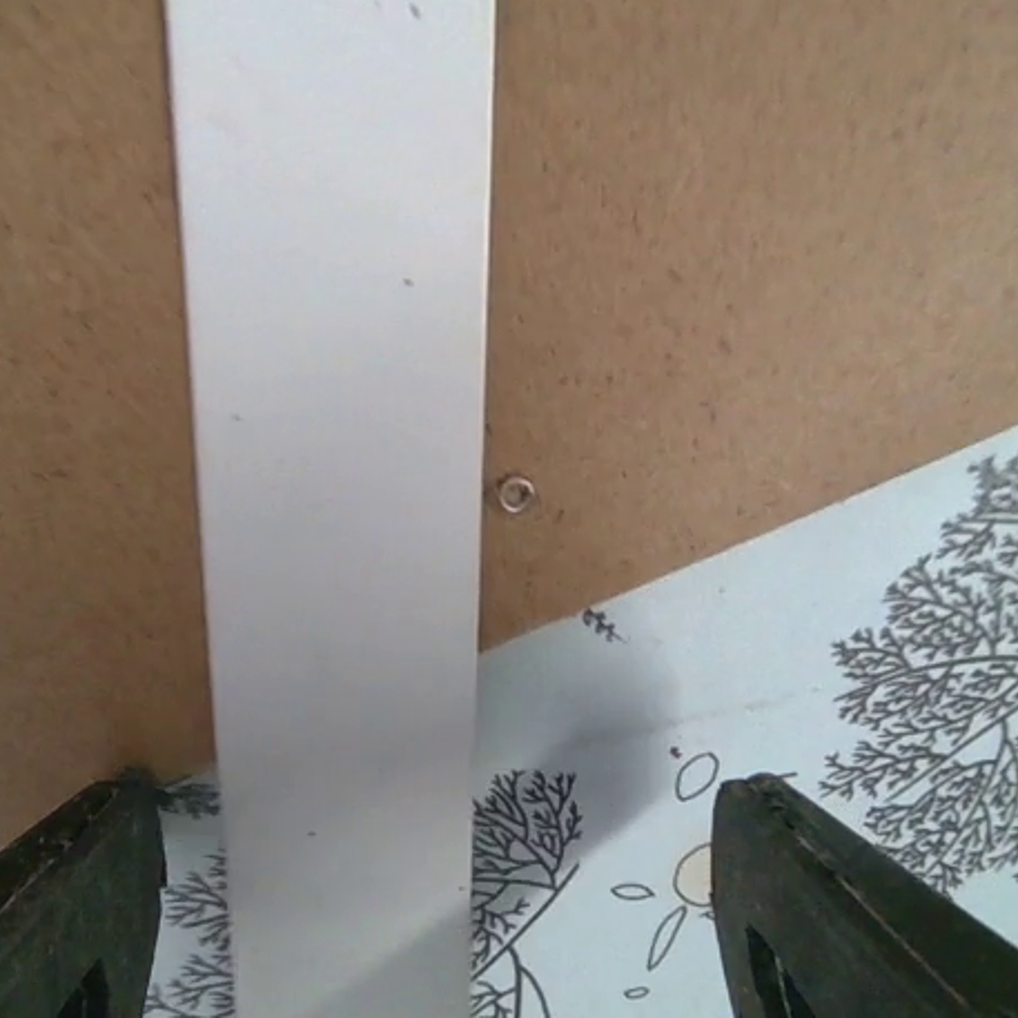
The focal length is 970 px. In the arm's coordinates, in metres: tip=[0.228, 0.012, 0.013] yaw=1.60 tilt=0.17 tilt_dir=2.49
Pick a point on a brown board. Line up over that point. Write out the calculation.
Brown board: pixel (909, 183)
Where the gripper would land: (432, 802)
Error right in the picture ~ 0.044 m
Error up in the picture ~ 0.060 m
Picture right, in the arm's axes = (cos(yaw), sin(yaw)) = (cos(1.60), sin(1.60)) = (-0.029, 1.000)
Picture up, in the arm's axes = (-sin(yaw), cos(yaw)) = (-1.000, -0.029)
Move = error right * picture right + error up * picture up = 0.044 * (-0.029, 1.000) + 0.060 * (-1.000, -0.029) = (-0.061, 0.042) m
Goal = tip + move = (0.228, 0.012) + (-0.061, 0.042) = (0.167, 0.054) m
Length of the move = sqrt((-0.061)**2 + 0.042**2) = 0.074 m
Lined up to begin with (within 0.02 m)? 0.074 >= 0.02, so no
